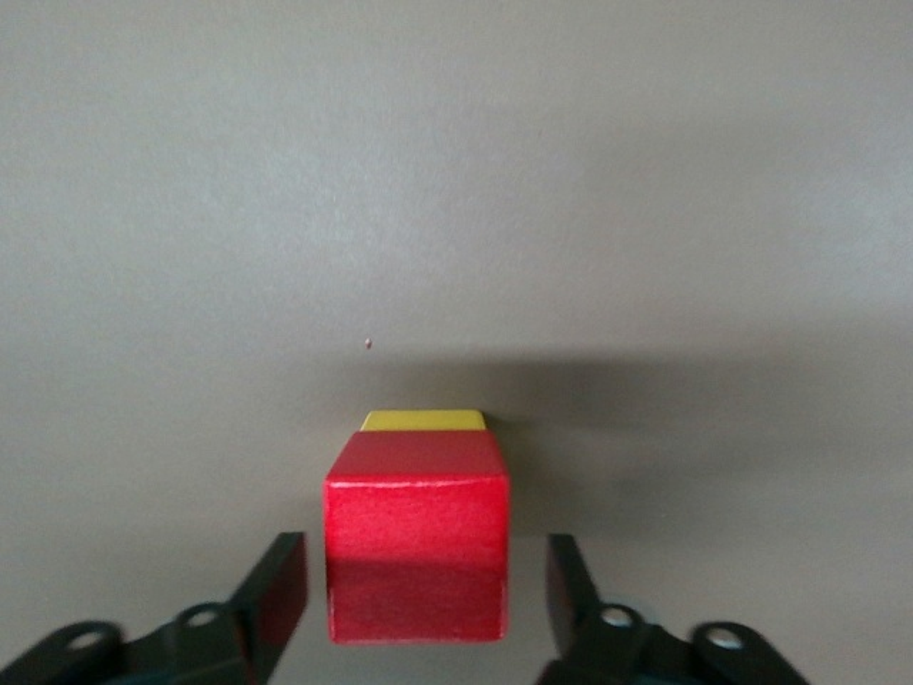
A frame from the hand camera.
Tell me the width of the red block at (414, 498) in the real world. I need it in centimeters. 4.6 cm.
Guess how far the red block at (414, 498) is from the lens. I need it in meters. 0.137 m.
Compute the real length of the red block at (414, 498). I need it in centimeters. 6.5 cm.
